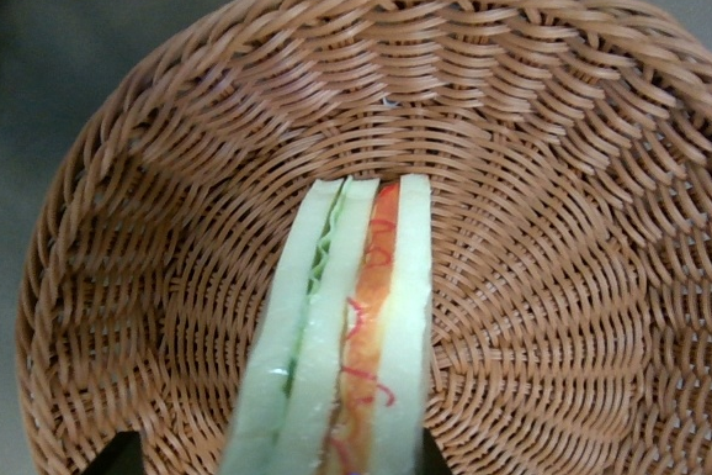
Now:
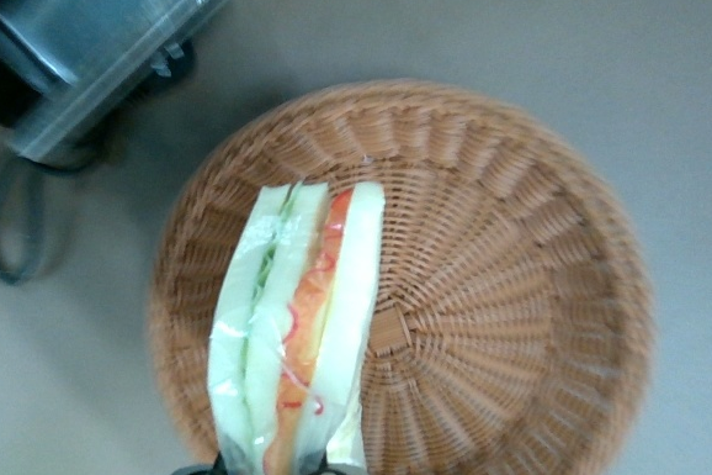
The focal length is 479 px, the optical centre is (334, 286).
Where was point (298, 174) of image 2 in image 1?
[281, 121]
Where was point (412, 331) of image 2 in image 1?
[443, 370]
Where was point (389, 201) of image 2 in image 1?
[419, 172]
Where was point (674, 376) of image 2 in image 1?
out of view
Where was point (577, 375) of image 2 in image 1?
[688, 442]
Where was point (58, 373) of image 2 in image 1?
out of view
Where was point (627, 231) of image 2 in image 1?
out of view
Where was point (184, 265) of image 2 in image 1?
[83, 258]
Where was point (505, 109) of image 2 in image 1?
[642, 15]
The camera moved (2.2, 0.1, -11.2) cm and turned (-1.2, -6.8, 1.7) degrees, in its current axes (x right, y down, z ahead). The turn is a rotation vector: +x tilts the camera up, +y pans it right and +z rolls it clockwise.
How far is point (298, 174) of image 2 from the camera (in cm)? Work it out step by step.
Same point in image 1: (281, 121)
Lens distortion: small
Corrected for the turn = (281, 121) rotated by (1.2, 6.8, -1.7) degrees = (333, 112)
Parallax in y = 112 - 174 = -62 px
Pixels from centre = 112 - 286 = -174 px
Depth = (focal length · move down - pixels from centre · move ahead) / parallax = (479 · 0.1 - (-174) · (-11.2)) / (-62) = (47.9 - 1948.8) / (-62) = -1900.9 / (-62) = 30.7 cm
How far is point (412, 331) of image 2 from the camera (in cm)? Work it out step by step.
Same point in image 1: (443, 370)
Lens distortion: small
Corrected for the turn = (443, 370) rotated by (1.2, 6.8, -1.7) degrees = (507, 358)
Parallax in x = 507 - 412 = 95 px
Pixels from centre = 507 - 334 = 173 px
Depth = (focal length · move right - pixels from centre · move ahead) / parallax = (479 · 2.2 - 173 · (-11.2)) / 95 = (1053.8 - (-1937.6)) / 95 = 2991.4 / 95 = 31.5 cm
